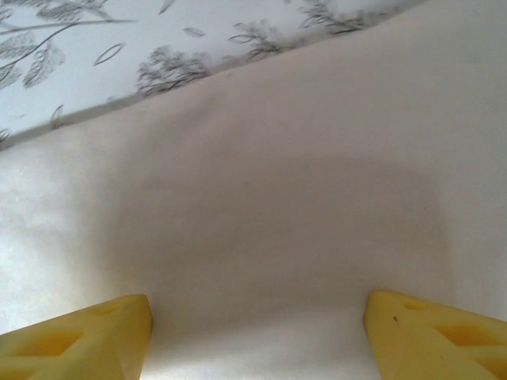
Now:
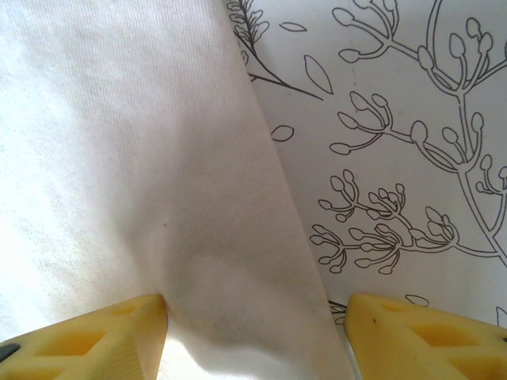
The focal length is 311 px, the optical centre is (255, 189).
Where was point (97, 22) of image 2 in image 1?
out of view
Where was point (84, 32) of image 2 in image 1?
out of view
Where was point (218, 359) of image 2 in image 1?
out of view
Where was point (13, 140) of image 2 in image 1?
out of view
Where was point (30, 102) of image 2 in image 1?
out of view
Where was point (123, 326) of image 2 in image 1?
on the gripper
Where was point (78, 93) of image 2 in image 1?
out of view
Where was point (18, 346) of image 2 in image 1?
on the gripper
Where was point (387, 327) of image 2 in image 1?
on the gripper
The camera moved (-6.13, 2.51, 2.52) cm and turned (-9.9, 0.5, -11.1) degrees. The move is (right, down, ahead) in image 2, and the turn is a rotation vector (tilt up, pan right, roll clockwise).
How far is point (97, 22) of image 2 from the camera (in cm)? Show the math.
Same point in image 1: out of view, so can't triangulate
Depth ≈ 8.2 cm
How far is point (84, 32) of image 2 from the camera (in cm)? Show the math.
Same point in image 1: out of view, so can't triangulate
Depth ≈ 8.3 cm
